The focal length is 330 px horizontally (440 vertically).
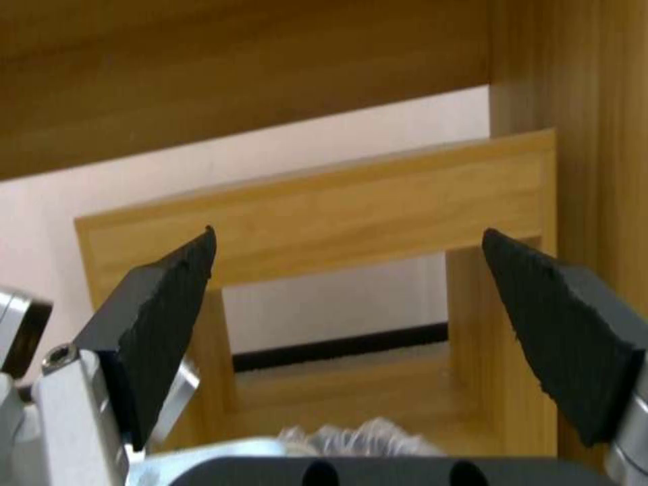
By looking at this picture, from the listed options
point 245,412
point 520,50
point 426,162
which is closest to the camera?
point 426,162

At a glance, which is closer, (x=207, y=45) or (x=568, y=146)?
(x=568, y=146)

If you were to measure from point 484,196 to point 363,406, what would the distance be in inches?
17.89

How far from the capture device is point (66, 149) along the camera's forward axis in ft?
2.320

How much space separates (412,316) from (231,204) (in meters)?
0.792

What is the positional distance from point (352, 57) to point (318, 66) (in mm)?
66

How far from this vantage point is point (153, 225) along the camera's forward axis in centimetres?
39.5

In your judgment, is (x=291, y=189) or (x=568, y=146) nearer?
(x=291, y=189)

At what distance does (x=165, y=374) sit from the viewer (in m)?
0.088

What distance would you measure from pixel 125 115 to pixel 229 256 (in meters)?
0.474

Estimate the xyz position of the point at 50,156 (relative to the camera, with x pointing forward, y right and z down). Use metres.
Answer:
(0.711, -0.606, -0.137)

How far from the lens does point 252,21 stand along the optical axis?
2.078ft

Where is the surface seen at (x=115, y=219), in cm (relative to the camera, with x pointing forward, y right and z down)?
(39.6, -25.8, -1.9)

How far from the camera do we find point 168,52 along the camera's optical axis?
2.150 ft

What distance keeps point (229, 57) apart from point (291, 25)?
13.3 cm

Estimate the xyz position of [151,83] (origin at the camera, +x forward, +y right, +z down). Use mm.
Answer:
(670, -360, -242)

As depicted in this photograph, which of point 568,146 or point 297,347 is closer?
point 568,146

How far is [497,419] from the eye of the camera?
557mm

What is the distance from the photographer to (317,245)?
391mm

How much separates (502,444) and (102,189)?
1.160 meters

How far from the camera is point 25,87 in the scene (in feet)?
2.237

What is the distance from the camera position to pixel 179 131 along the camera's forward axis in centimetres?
68.8

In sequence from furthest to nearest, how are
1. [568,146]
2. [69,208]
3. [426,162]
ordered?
[69,208] > [568,146] > [426,162]
